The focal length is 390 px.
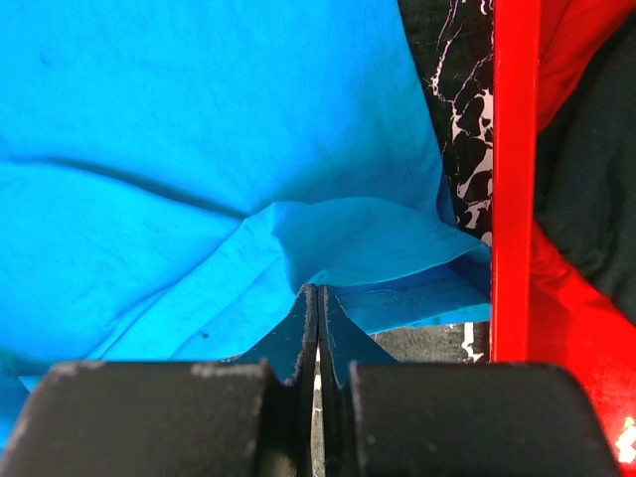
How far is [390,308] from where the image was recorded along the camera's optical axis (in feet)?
0.709

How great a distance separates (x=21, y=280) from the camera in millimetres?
365

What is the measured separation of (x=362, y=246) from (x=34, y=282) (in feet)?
1.081

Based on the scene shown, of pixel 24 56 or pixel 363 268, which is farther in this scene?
pixel 24 56

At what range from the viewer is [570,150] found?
5.74 inches

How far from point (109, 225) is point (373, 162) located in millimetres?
216

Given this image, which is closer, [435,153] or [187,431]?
[187,431]

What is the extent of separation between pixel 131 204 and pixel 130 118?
0.063 metres

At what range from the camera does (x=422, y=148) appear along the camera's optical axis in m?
0.222

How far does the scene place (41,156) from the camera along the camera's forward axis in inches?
12.02

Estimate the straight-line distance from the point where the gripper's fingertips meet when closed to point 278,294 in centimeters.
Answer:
13.6

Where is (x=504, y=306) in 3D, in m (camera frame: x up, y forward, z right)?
(-0.027, 0.163, 0.077)

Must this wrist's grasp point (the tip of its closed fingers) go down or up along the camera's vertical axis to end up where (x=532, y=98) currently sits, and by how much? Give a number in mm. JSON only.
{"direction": "up", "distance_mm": 70}

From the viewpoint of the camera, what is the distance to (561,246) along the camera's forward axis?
16.7 centimetres

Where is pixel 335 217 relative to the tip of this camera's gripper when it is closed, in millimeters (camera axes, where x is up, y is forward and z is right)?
(34, 74, 9)

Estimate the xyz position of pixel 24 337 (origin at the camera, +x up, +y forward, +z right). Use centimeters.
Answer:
(-9.7, 39.5, -30.5)

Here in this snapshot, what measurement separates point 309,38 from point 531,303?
0.643 feet

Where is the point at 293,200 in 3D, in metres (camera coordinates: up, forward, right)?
(0.028, 0.256, -0.019)

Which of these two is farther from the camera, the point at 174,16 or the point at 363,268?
the point at 174,16

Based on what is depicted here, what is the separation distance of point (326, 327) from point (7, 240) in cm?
38.3

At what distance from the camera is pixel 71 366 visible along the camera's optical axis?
35 mm

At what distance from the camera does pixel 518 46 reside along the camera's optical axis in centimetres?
13.1

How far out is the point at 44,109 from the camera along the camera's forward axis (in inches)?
11.42

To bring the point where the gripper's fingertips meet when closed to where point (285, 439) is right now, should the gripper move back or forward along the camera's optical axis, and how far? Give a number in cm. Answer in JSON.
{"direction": "back", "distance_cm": 9.5}

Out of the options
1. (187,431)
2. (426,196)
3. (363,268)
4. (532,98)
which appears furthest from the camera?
(426,196)

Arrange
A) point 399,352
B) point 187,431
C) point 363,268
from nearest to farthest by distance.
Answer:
point 187,431
point 363,268
point 399,352

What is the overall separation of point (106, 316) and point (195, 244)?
0.131m
